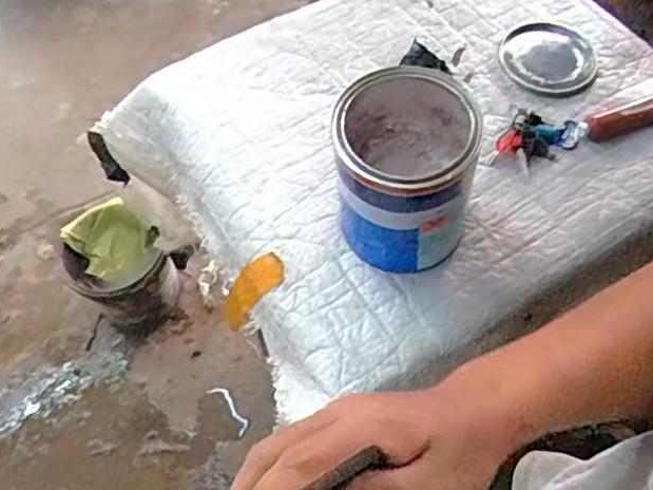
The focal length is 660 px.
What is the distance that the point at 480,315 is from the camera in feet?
2.649

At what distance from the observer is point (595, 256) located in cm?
84.5

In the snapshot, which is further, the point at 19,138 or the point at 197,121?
the point at 19,138

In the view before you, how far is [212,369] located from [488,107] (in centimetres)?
95.5

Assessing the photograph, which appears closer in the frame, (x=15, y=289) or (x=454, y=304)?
(x=454, y=304)

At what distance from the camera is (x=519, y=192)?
2.918ft

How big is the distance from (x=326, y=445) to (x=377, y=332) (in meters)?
0.516

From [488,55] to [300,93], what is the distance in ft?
1.012

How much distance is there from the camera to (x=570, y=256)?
84.4cm

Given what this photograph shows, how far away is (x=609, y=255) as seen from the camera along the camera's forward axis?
2.756 ft

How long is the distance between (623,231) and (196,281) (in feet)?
3.680

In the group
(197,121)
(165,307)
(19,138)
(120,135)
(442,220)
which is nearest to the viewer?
(442,220)

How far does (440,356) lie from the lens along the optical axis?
783 mm

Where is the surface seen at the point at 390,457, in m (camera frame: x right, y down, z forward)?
(0.029, 0.095, 0.294)

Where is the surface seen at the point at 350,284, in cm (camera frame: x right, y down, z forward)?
(3.2, 5.1, 84.3)

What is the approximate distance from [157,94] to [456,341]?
0.577 metres

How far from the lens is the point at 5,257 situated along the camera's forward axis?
5.781ft

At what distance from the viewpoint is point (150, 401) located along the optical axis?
5.059ft

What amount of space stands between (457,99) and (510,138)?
0.608 feet

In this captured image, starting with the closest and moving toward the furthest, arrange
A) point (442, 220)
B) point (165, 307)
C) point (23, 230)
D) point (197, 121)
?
point (442, 220)
point (197, 121)
point (165, 307)
point (23, 230)

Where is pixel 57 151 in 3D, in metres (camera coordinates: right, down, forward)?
(-0.785, -0.274, 1.963)

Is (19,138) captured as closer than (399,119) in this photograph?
No

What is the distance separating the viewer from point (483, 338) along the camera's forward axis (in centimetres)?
79.7
